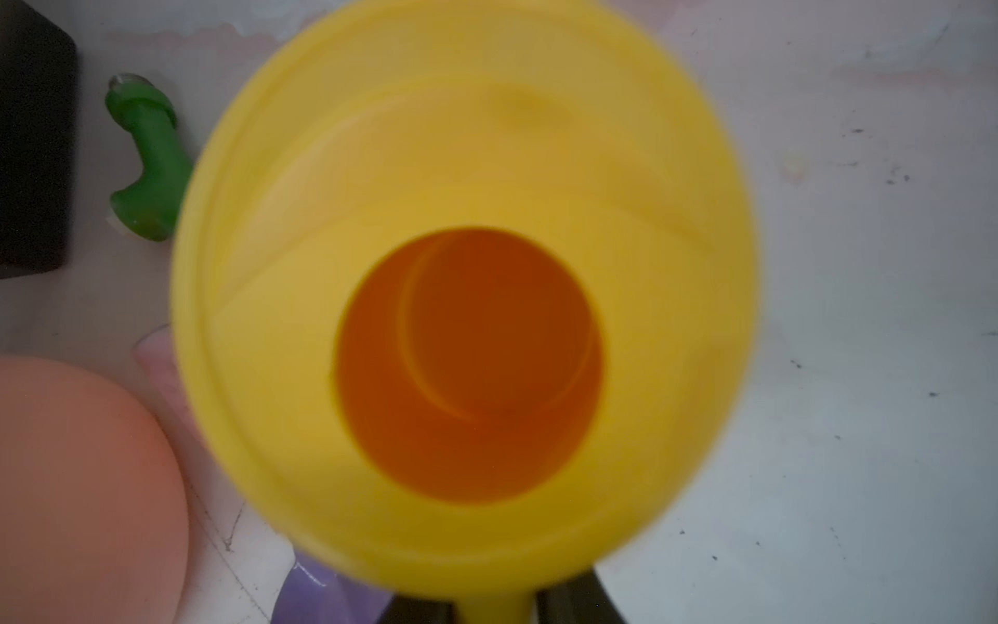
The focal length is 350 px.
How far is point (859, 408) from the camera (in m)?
0.155
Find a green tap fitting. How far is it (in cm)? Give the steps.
Location: (143, 204)
Opposite edges: (146, 80), (154, 240)
Span in the image = √((154 - 146)² + (240 - 80)²) = 160 px
Actual span ≈ 8.6 cm
Distance from the camera = focal length × actual span / span in the image = 350 × 8.6 / 160 = 18.8 cm
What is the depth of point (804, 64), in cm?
17.7
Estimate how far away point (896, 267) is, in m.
0.161
